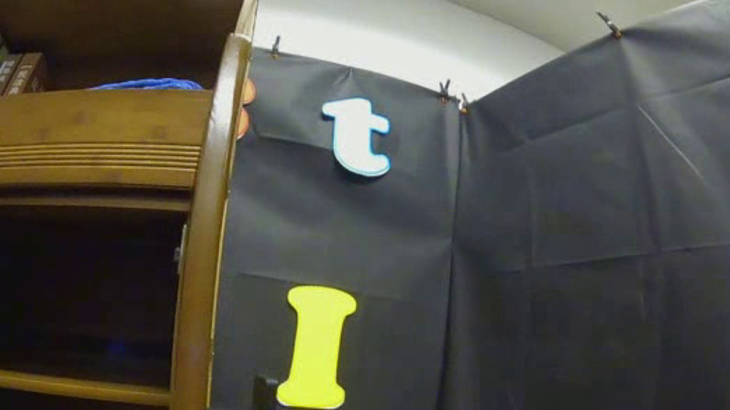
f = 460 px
How far does the spot at [434, 102] lie from the point of view of this shot? Roughly is fine.
Answer:
about 5 feet
Hey, which is nearer the camera, the spot at [402, 148] or the spot at [133, 332]?
Answer:
the spot at [133, 332]
Can you tell if the spot at [60, 123] is more than 0.6 feet away from the camera? (yes/no)
Answer:
yes
How much farther from the camera is the spot at [346, 4] than the spot at [306, 158]? Roughly is fine.
Answer:
about 2 feet
How far does the camera sit from the spot at [418, 14]? Roughly is fine.
Answer:
about 7 feet
Distance of the spot at [434, 102] relative to the spot at [402, 148]? Roughly is fine.
Answer:
about 1 foot
